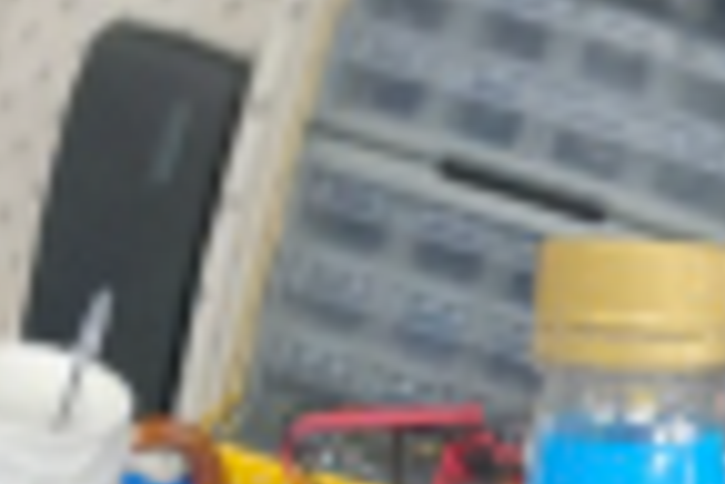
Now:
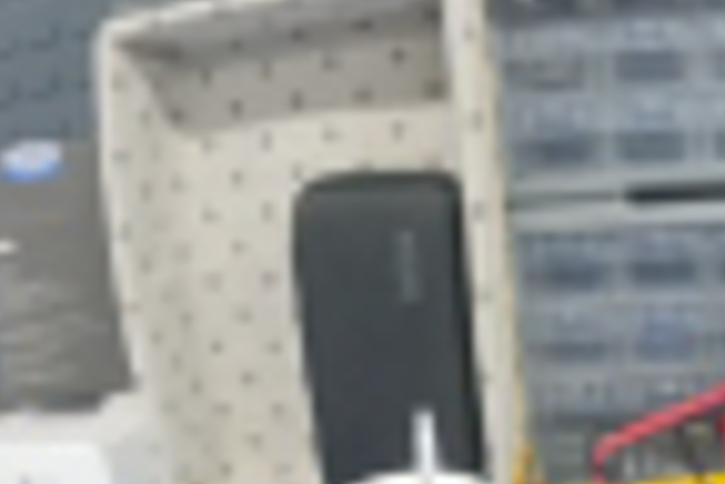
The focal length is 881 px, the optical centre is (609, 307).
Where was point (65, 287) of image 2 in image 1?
out of view
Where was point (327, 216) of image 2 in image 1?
[117, 63]
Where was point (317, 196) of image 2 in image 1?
[117, 39]
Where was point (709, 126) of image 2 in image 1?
[554, 122]
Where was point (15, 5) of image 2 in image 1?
out of view
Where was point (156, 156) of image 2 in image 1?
out of view
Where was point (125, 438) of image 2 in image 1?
out of view
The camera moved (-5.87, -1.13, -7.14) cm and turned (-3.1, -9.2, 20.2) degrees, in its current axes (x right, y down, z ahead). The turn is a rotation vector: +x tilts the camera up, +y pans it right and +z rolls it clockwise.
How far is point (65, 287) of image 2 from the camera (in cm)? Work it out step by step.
Match in image 1: out of view, so can't triangulate
Estimated depth ≈ 55.3 cm
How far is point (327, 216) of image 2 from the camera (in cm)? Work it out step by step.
Match in image 1: (117, 63)
Lens distortion: too large to triangulate
Estimated depth ≈ 49.5 cm
